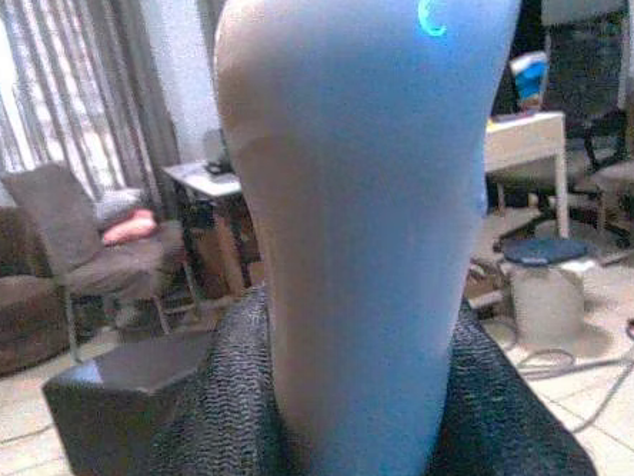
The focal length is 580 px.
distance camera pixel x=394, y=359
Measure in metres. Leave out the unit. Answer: 0.057
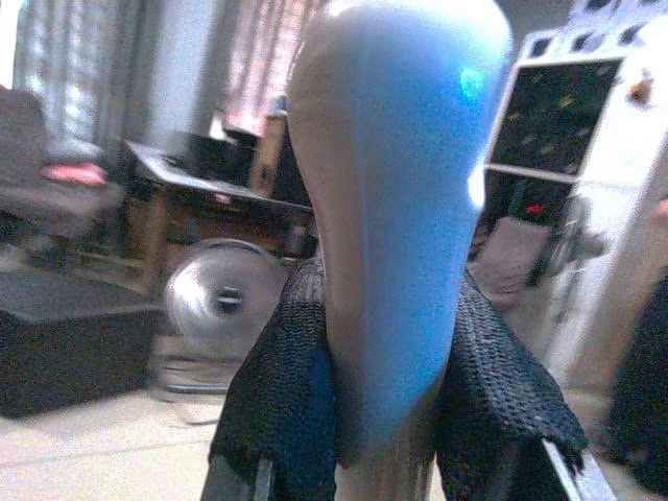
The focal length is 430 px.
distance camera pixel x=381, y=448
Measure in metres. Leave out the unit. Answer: 0.068
